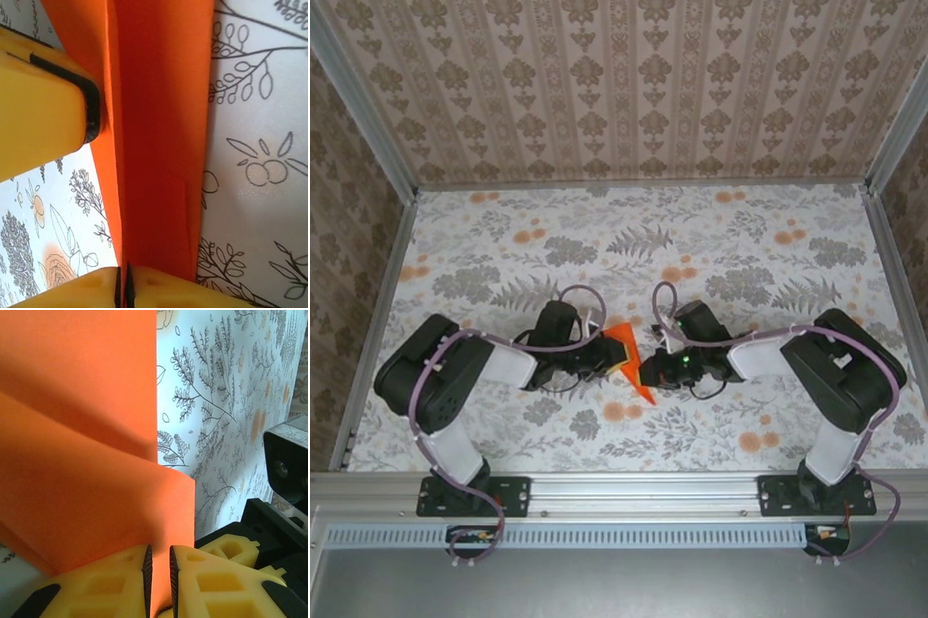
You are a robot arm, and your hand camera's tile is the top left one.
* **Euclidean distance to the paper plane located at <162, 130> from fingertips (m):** 0.047
